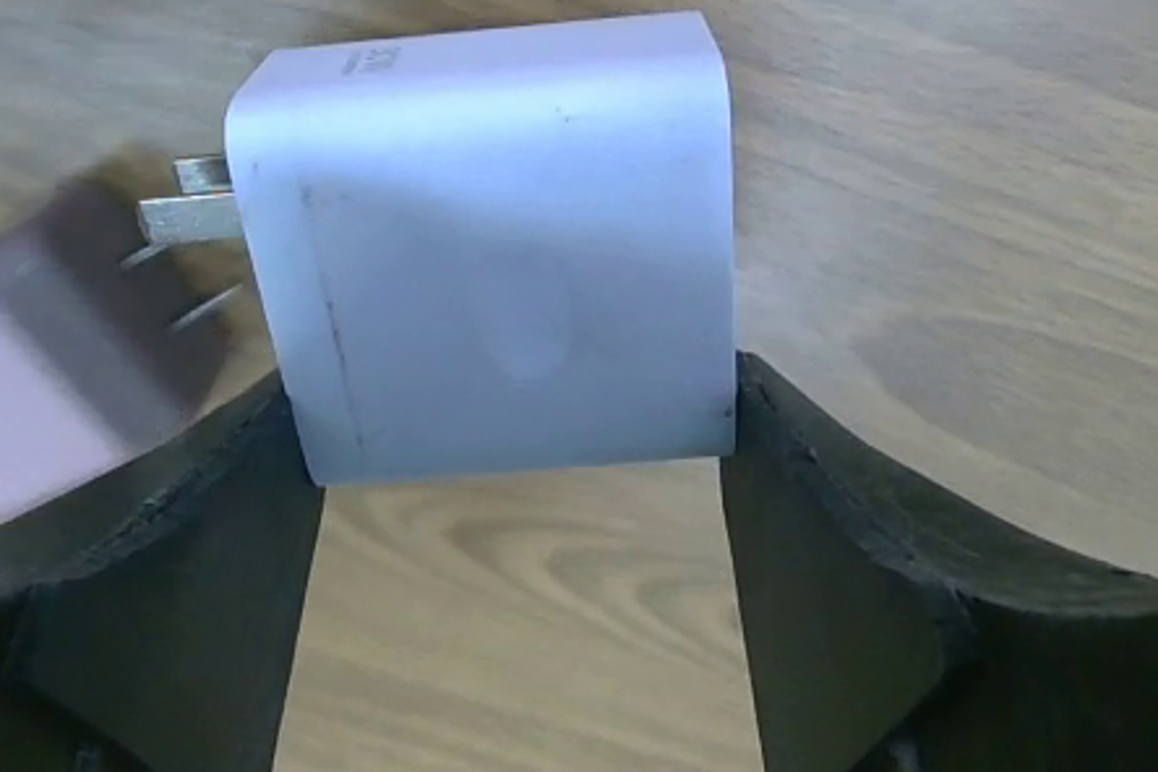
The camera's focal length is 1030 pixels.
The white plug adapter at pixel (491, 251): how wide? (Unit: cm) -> 5.6
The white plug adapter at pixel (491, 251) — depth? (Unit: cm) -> 11.8
